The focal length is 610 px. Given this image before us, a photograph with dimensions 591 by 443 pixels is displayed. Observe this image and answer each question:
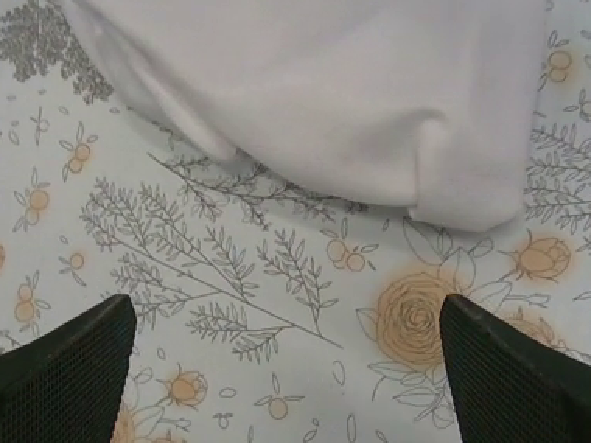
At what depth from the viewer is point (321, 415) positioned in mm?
271

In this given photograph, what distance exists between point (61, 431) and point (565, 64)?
240 millimetres

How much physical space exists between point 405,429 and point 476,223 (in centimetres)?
9.3

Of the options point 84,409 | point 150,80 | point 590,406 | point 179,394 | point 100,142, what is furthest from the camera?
point 100,142

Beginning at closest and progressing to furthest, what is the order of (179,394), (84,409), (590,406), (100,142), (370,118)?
1. (590,406)
2. (84,409)
3. (370,118)
4. (179,394)
5. (100,142)

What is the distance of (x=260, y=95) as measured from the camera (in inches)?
9.58

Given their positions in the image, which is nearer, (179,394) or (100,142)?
(179,394)

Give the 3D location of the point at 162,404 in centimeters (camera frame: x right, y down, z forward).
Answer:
(-6.5, 8.9, 29.5)

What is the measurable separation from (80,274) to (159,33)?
13.5 centimetres

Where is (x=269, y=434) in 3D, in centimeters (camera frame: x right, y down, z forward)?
(-1.2, 9.7, 27.7)

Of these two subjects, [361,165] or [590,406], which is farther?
[361,165]

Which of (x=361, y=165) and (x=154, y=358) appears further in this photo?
(x=154, y=358)

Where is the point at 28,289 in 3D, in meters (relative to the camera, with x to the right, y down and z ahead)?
(-0.144, 0.037, 0.327)

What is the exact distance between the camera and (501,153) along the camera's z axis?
0.773ft

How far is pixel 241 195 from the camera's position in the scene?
29.5 centimetres

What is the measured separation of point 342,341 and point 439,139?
0.328 feet

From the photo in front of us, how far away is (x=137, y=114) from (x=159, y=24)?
0.234 feet

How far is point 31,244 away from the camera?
32.9cm

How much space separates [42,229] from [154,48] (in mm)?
131

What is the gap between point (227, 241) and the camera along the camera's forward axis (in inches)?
11.58

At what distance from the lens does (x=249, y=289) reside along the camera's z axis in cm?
28.8

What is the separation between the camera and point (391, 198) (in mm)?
241

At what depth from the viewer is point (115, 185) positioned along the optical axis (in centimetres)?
31.7
